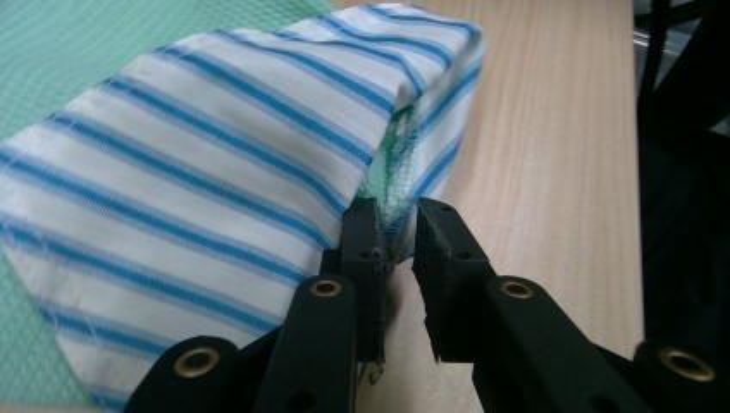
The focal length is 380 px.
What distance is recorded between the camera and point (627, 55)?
0.564ft

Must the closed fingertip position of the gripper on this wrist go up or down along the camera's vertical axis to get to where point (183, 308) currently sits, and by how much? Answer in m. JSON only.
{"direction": "down", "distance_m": 0.018}

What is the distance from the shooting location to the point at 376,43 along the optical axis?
128 mm

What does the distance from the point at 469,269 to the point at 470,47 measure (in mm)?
93

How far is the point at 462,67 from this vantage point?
13.1 cm

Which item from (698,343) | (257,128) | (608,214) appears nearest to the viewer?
(257,128)

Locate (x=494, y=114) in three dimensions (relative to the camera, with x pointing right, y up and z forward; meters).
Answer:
(0.053, 0.038, 0.152)

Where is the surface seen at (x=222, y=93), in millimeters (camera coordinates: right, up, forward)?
(-46, 37, 121)

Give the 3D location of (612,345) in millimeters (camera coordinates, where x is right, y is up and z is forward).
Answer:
(82, -46, 123)

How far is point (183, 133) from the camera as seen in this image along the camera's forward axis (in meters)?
0.104

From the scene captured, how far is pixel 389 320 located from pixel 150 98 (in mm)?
96

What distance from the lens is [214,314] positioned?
92mm

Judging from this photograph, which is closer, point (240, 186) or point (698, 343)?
point (240, 186)

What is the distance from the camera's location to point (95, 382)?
0.324ft

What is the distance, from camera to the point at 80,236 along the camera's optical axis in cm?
9.2

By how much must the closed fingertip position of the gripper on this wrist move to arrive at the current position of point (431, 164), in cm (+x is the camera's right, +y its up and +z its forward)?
(1.1, 2.0, 0.0)

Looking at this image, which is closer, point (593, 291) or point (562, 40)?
point (593, 291)

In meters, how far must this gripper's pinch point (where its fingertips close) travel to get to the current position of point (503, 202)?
0.049

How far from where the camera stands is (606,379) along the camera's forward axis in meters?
0.049

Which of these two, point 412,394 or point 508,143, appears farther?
point 508,143

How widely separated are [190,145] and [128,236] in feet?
0.095

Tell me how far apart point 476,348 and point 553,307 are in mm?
19

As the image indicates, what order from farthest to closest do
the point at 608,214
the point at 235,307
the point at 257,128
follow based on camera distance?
the point at 608,214
the point at 257,128
the point at 235,307

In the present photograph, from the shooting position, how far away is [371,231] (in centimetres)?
8.5

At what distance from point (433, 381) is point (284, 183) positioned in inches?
2.92

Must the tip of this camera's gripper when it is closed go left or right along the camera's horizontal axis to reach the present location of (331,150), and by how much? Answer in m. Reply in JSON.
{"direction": "left", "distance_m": 0.019}
